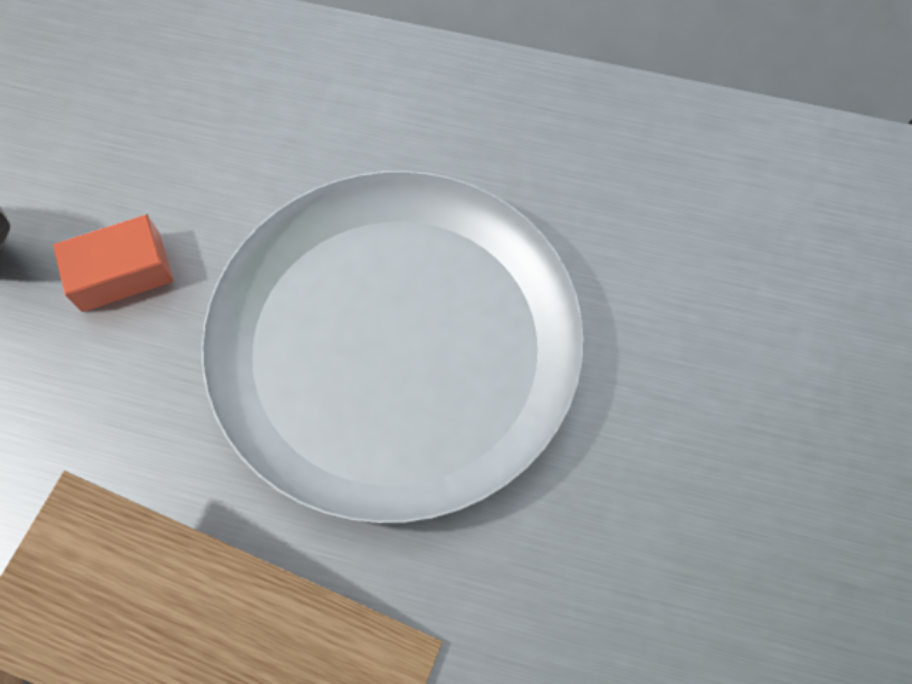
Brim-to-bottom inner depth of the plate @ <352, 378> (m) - 0.021 metres
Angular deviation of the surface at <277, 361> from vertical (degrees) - 90°
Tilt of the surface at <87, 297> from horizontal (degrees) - 90°
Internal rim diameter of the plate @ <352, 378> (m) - 0.222 metres
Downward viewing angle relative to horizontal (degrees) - 67°
